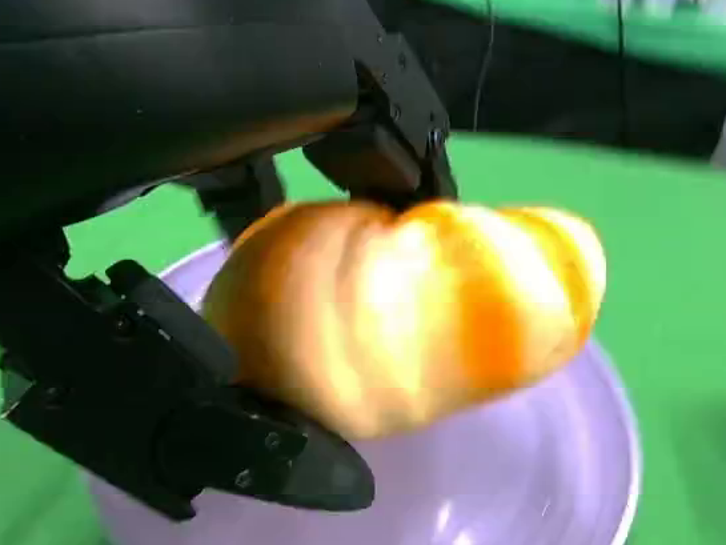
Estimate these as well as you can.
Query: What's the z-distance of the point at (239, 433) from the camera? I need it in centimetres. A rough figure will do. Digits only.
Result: 9
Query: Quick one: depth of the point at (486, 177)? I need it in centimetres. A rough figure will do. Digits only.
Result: 40
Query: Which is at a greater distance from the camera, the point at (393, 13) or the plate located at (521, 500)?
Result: point at (393, 13)
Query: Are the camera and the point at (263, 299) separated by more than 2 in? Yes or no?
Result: Yes
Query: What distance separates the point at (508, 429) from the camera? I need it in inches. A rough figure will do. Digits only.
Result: 8
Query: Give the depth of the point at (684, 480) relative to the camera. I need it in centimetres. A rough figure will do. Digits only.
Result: 20
